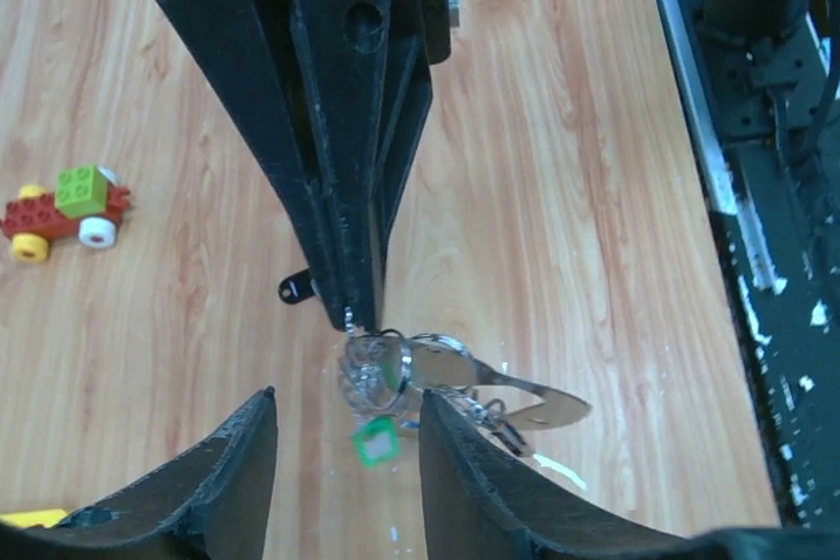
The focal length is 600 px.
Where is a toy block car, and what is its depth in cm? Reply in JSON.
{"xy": [78, 212], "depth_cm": 46.5}
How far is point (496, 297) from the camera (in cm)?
40.0
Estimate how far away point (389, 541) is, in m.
0.362
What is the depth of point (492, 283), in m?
0.404
